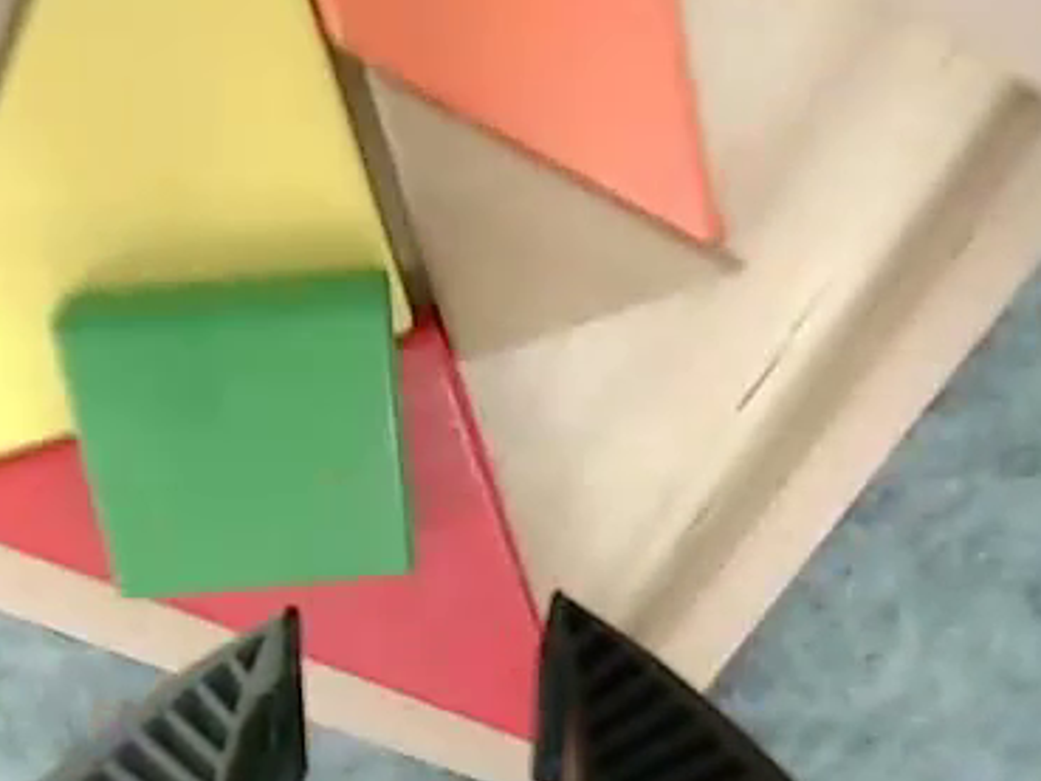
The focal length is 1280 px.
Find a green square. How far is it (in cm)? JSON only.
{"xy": [238, 429], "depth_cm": 13.3}
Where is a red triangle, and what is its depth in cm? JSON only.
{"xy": [466, 593], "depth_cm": 15.7}
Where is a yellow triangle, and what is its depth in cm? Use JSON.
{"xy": [156, 119], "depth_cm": 11.7}
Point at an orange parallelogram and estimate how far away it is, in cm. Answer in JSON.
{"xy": [517, 9], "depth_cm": 11.4}
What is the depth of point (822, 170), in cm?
13.2
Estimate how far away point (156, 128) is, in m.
0.118
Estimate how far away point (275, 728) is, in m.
0.111
